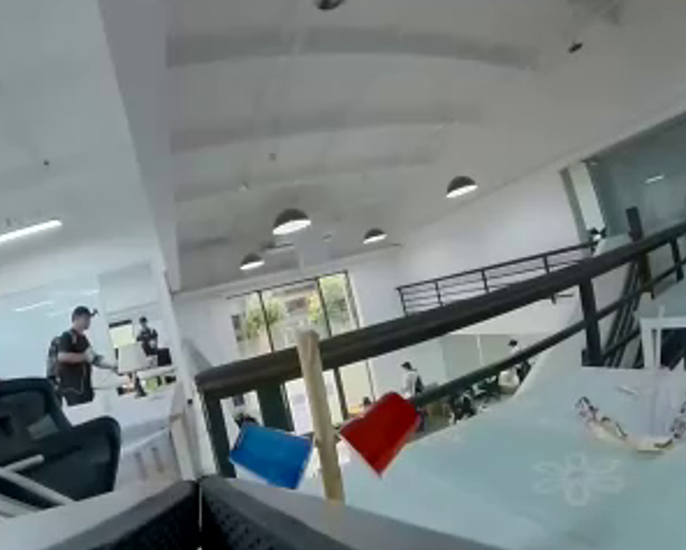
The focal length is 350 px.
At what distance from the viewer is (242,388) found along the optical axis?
0.806m

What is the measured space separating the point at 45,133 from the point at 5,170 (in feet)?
2.747

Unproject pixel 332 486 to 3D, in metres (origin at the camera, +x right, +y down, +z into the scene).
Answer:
(0.002, 0.228, 0.355)

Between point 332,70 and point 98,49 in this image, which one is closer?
point 98,49

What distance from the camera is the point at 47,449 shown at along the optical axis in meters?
0.419

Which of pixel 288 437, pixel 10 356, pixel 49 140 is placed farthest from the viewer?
pixel 10 356

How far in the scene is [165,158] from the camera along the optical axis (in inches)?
75.93

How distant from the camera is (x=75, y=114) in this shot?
8.654 feet

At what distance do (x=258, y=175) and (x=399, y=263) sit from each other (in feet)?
13.006

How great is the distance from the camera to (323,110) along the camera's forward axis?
4.598 m

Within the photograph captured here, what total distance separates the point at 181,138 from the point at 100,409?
3507mm

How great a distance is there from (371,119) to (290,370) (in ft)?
16.508

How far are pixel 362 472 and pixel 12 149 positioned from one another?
14.095ft

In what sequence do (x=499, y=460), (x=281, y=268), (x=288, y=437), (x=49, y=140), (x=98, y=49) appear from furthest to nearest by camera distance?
(x=281, y=268) > (x=49, y=140) > (x=98, y=49) > (x=499, y=460) > (x=288, y=437)

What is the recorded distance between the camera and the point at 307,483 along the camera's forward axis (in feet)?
2.184

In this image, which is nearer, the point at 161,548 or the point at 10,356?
the point at 161,548

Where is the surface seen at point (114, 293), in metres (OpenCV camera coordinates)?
(-3.397, 0.244, 4.506)

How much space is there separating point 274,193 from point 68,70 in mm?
3742

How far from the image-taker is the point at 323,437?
359mm

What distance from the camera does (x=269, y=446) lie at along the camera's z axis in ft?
1.104

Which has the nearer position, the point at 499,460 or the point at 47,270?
the point at 499,460

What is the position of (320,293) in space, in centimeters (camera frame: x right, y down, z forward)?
(-42.6, 36.9, 715.2)

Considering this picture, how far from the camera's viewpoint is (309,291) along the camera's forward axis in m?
7.058
